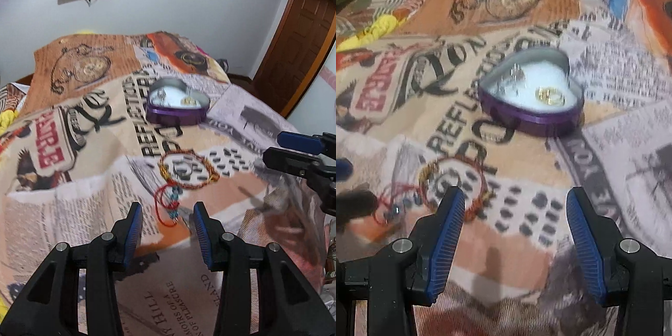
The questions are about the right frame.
How much is the width of the tin at <532, 102>? In cm, please. 8.9
Along the viewing direction, how far away is the tin at <532, 102>? In cm, please. 24.9
